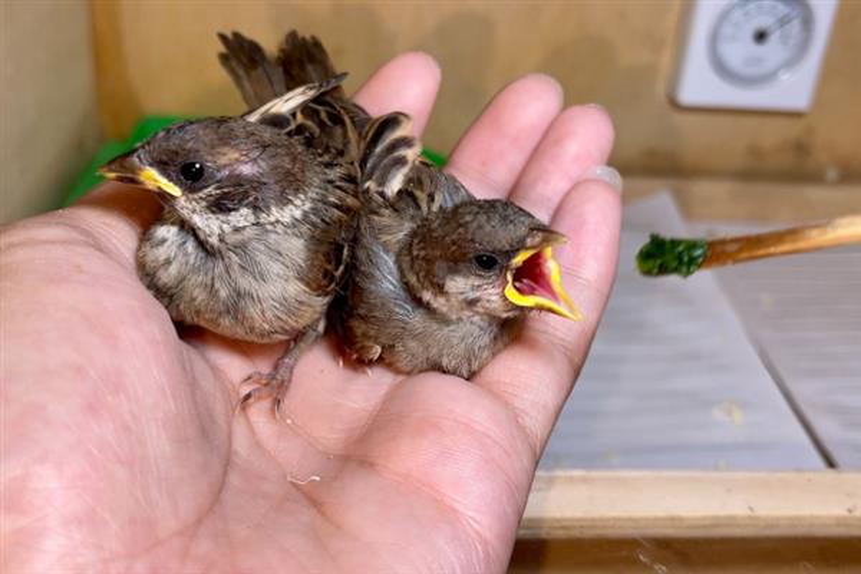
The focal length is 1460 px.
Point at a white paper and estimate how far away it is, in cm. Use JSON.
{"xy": [673, 378], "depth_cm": 54.7}
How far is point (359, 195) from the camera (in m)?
0.46
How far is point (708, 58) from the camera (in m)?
0.59
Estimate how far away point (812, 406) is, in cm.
52.6
